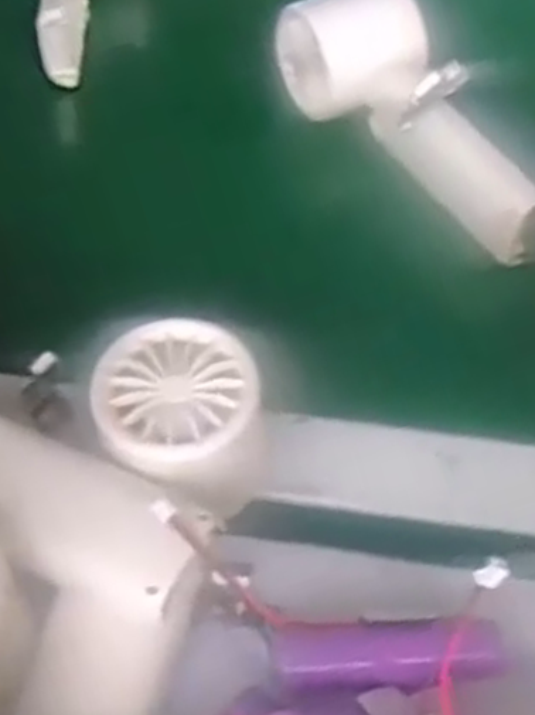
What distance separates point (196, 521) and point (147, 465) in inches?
1.02

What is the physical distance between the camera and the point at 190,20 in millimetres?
898

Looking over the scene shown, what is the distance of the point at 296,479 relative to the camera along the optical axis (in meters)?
0.390

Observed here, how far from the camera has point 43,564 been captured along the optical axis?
321 mm

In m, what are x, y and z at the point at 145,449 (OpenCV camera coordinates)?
(-0.038, 0.029, 0.334)

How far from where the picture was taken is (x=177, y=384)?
347 millimetres

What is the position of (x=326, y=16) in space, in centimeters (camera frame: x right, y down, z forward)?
(2.8, -15.6, 50.6)

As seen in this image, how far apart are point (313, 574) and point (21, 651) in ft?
0.332

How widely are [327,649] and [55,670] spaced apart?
80 mm

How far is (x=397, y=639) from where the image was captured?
11.98 inches

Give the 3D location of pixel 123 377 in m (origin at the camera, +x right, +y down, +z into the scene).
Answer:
(-0.047, 0.007, 0.350)

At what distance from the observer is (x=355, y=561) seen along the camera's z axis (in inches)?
14.21

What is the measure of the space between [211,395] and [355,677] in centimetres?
10.1

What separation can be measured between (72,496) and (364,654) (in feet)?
0.335

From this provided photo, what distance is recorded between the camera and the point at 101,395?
345 mm

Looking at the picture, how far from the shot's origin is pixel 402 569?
0.355 m

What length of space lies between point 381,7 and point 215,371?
0.246 metres

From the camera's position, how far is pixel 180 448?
0.336m
